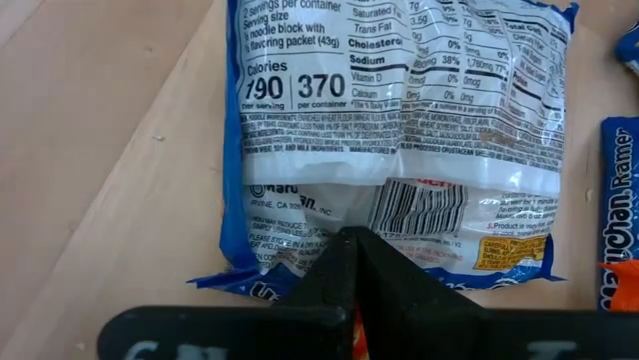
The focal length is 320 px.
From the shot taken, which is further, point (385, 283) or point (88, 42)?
point (88, 42)

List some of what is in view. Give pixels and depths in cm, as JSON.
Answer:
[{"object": "nutrition panel", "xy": [400, 100], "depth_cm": 9.1}]

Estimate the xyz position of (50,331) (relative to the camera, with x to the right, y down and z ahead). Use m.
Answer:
(-0.074, 0.040, 0.087)

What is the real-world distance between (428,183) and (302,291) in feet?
0.174

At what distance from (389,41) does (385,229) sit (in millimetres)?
56

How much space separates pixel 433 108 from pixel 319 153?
0.037 m

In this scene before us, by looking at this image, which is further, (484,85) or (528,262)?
(528,262)

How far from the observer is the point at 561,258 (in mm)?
142

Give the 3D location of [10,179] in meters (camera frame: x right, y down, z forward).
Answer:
(-0.089, -0.001, 0.091)

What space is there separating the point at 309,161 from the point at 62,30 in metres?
0.092

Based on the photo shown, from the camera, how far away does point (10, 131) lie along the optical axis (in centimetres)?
9.4

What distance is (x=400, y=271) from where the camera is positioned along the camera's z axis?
2.88 inches

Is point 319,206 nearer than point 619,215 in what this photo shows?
Yes

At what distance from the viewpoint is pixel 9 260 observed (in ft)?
0.287

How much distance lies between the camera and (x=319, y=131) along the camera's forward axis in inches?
3.48

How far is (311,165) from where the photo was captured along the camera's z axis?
0.290 feet

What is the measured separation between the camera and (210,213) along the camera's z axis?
104 millimetres

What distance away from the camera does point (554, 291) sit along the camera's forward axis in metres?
0.138
